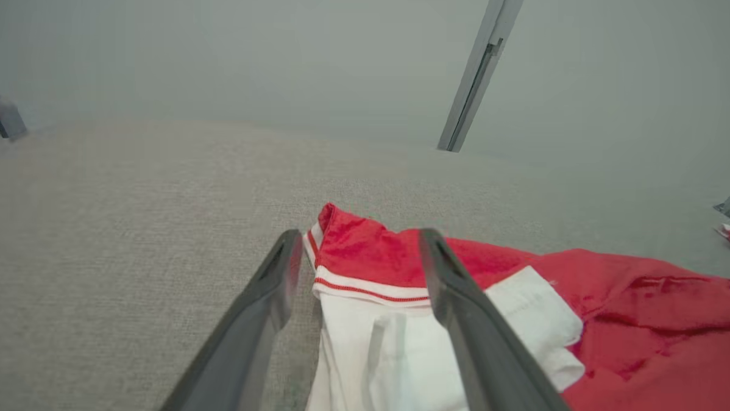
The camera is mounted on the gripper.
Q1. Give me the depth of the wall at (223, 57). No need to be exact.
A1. Its depth is about 60 cm.

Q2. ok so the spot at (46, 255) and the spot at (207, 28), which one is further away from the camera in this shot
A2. Farther: the spot at (207, 28)

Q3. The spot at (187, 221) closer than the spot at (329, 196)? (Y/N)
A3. Y

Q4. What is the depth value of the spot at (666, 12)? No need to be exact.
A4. Roughly 60 cm.

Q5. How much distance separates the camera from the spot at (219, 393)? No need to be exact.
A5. Estimated at 5 cm.

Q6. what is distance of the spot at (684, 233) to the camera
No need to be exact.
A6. I'd estimate 37 cm.

